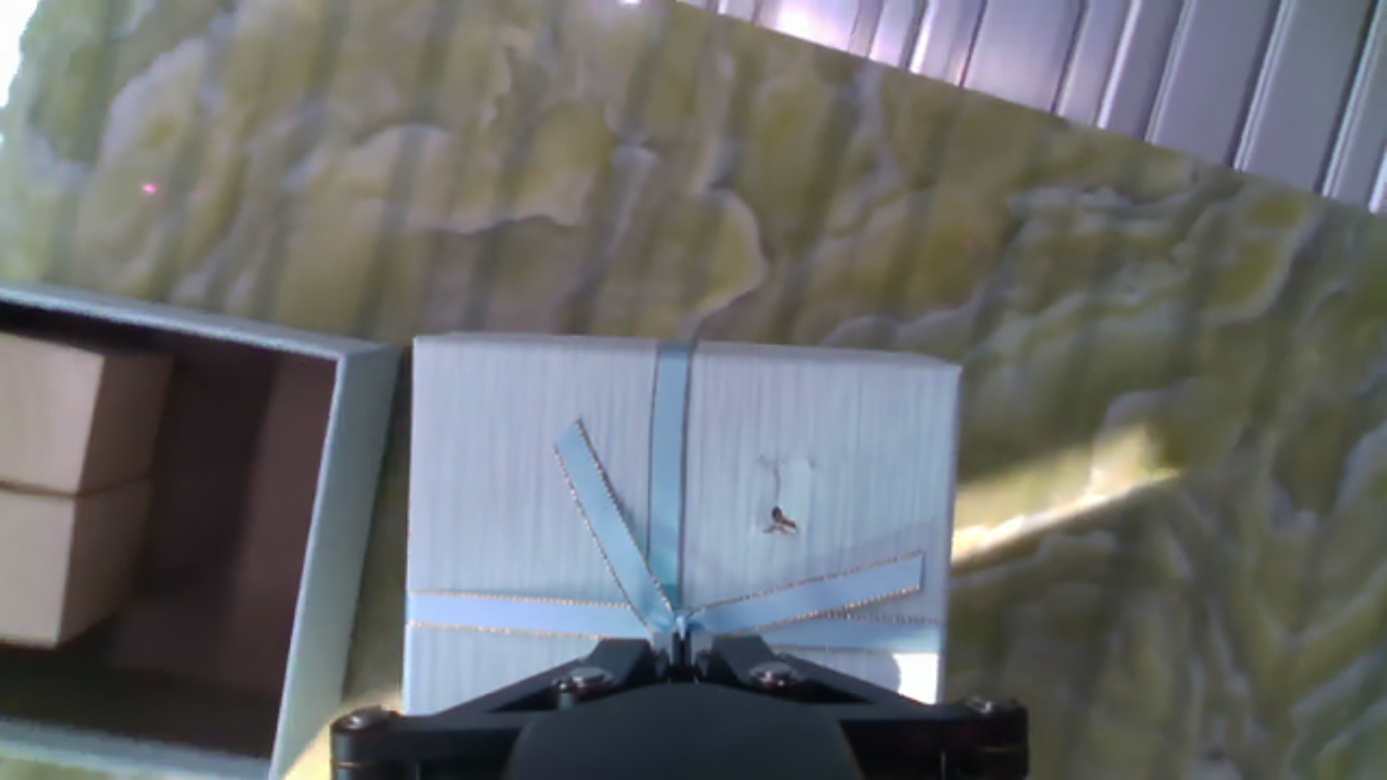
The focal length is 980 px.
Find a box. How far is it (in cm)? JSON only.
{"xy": [815, 430], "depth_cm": 17.7}
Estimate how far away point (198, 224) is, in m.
0.362
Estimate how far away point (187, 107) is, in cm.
36.0
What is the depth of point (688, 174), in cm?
37.0
